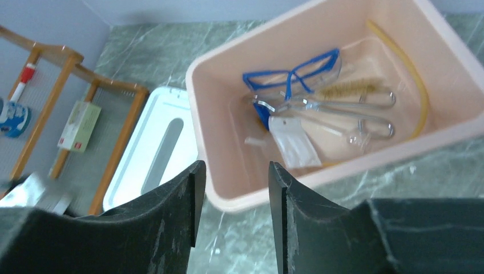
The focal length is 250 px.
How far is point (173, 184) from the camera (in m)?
0.10
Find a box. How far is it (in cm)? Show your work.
Position in the image: (84, 114)
Endpoints: (69, 150), (89, 102)
Apparent span = √((89 − 69)² + (150 − 102)²) = 52 px
Actual span ≈ 11.3 cm
Depth = focal length × actual span ÷ apparent span = 250 × 11.3 ÷ 52 = 54.3 cm
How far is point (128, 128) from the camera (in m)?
0.53
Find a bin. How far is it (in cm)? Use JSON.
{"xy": [323, 25], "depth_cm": 33.2}
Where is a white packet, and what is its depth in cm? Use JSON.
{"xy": [298, 151], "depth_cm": 37.2}
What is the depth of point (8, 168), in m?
0.47
